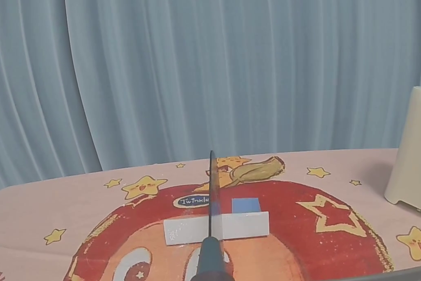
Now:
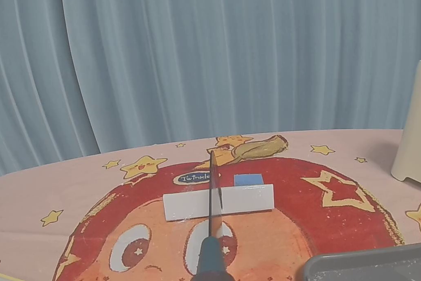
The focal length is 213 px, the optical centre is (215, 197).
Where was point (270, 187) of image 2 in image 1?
[266, 213]
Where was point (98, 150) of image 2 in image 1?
[99, 166]
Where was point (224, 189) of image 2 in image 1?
[222, 214]
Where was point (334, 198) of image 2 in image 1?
[327, 223]
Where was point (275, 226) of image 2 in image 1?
[270, 252]
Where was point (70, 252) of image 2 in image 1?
[73, 273]
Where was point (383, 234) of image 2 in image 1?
[373, 259]
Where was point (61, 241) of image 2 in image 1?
[64, 261]
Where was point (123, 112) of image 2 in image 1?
[124, 128]
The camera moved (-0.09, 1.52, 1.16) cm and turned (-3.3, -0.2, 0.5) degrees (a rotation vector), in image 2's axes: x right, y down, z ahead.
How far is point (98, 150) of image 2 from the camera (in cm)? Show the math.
Match in image 1: (99, 166)
Lens distortion: too large to triangulate
Estimated depth ~ 94.8 cm
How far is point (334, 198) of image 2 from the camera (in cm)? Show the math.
Match in image 1: (327, 223)
Lens distortion: too large to triangulate
Estimated depth ~ 22.4 cm
